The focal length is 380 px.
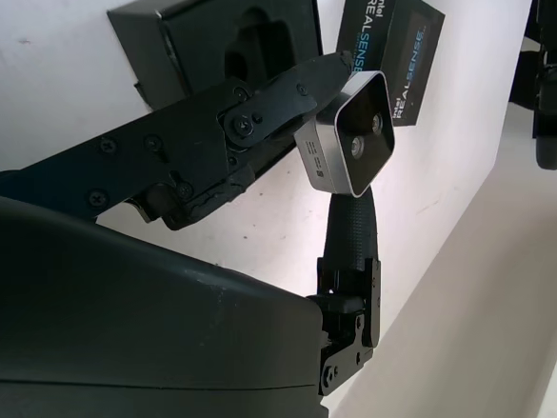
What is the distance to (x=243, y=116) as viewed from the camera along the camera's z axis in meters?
0.09

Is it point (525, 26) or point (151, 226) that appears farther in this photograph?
point (525, 26)

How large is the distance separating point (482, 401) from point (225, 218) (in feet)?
2.82

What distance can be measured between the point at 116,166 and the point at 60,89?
95 millimetres

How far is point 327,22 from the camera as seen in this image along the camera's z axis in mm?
243

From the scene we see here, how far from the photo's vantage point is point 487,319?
2.988ft

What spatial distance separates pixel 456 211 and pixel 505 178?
53.0 cm

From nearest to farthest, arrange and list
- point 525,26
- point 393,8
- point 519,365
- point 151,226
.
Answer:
point 151,226 < point 393,8 < point 525,26 < point 519,365

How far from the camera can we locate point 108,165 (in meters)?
0.07

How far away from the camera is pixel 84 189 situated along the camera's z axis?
70 millimetres

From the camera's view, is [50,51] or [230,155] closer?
[230,155]

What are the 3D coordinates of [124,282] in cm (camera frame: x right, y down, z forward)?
(-2.3, 1.1, 5.7)

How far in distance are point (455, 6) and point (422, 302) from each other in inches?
30.49

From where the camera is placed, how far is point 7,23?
0.13 metres

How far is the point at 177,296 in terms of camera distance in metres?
0.06

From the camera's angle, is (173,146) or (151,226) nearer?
(173,146)

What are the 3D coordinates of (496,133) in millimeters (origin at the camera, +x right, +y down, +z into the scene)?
(441, -152, 736)

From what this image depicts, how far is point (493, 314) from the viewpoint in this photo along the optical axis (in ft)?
3.00

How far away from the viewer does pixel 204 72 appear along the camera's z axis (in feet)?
0.47

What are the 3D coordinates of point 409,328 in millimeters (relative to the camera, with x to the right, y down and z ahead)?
(336, 307, 942)

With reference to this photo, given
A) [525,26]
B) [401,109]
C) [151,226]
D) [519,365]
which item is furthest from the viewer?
[519,365]

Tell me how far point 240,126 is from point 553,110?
0.29 meters
